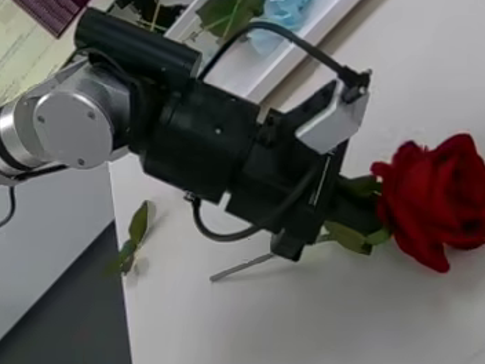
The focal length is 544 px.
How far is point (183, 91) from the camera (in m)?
0.408
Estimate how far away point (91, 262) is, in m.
2.871
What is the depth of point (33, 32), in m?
2.090
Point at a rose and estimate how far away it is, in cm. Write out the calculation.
Position in the image: (440, 200)
Opposite edges: (403, 143), (474, 248)
Apparent size = sqrt((474 - 403)**2 + (248 - 143)**2) = 127 px
Real size ~ 8.9 cm
Depth = focal length * real size / apparent size = 544 * 8.9 / 127 = 38.1 cm
